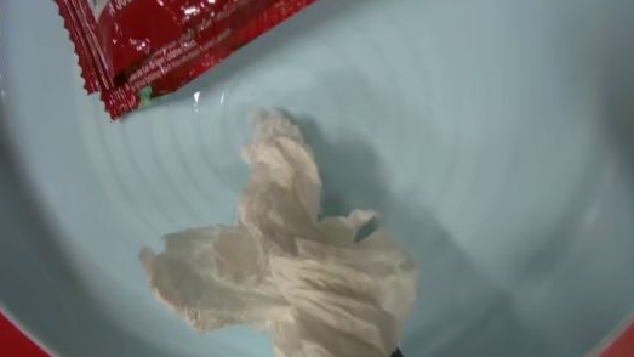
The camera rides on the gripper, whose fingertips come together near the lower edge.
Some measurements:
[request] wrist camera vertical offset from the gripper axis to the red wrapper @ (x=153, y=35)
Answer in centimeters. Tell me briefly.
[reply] It's 7.0cm up.
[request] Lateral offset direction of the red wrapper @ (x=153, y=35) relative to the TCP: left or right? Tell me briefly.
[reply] For the red wrapper @ (x=153, y=35), it's left.
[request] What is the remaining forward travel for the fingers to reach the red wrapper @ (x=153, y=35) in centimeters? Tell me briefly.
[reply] 1.8cm along the approach axis.
